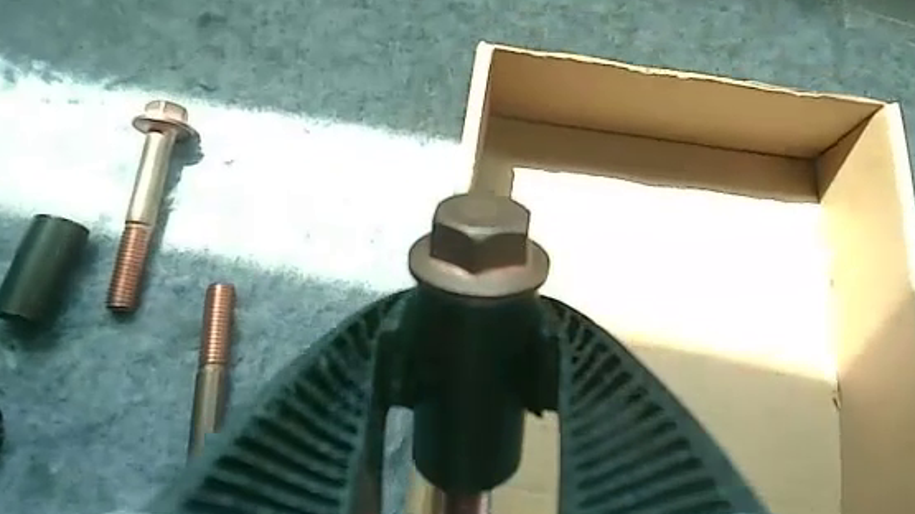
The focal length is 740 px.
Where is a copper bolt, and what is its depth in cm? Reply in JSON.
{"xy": [162, 121], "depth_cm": 26.0}
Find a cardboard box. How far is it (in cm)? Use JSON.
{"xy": [727, 219], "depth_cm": 28.7}
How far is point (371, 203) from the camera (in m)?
0.274
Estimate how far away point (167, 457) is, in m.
0.232
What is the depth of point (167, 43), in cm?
29.1
